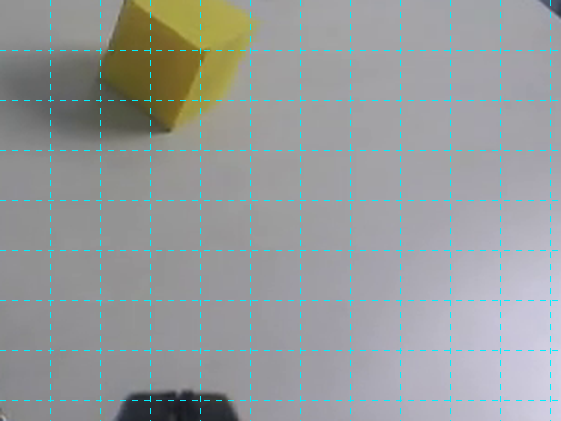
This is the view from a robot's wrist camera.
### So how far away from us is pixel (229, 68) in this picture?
about 0.547 metres

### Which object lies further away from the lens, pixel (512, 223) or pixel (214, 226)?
pixel (512, 223)

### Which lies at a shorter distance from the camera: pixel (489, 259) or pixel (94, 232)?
pixel (94, 232)

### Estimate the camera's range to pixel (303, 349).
about 0.453 metres

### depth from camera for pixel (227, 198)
about 0.517 metres

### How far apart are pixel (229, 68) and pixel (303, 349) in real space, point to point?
about 0.185 metres

